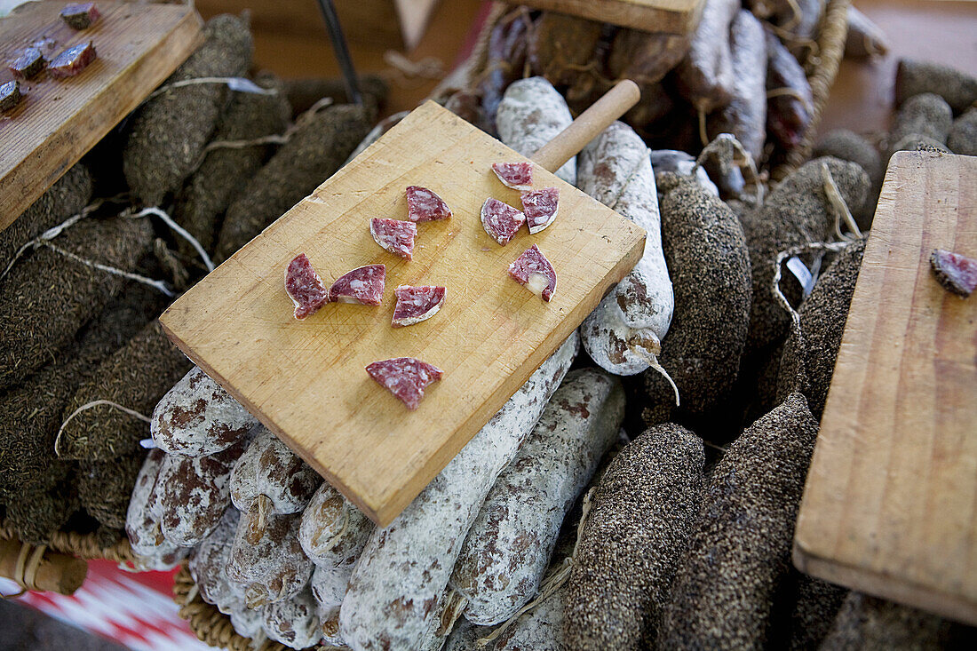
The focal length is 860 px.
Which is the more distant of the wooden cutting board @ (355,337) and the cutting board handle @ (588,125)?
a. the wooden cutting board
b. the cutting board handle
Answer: b
